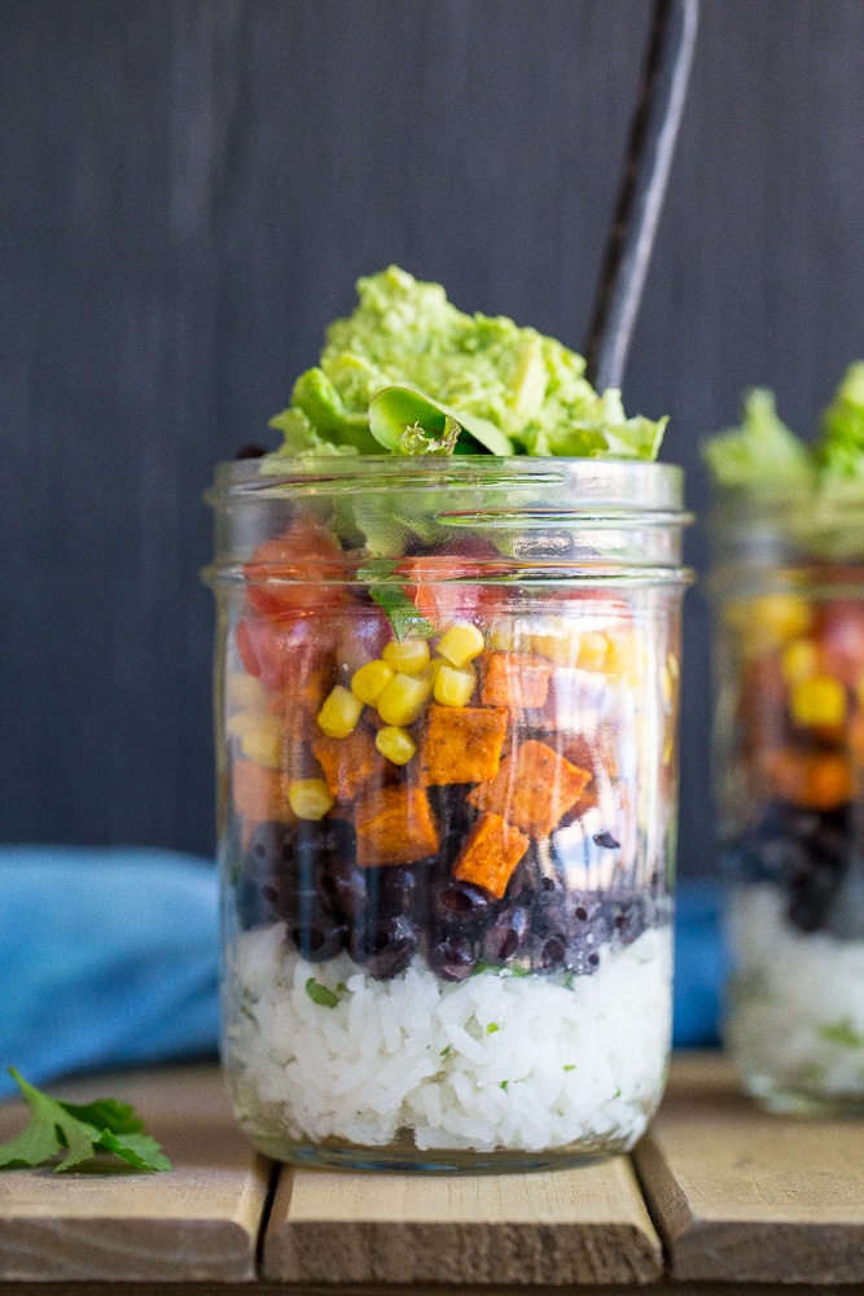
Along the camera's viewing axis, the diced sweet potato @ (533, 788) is 404 mm out.
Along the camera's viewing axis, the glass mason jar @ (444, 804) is 401 mm out.
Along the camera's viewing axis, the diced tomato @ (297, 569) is 415 mm out.
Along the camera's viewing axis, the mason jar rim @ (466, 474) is 403 mm out.
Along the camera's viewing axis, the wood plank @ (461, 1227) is 382 mm out.
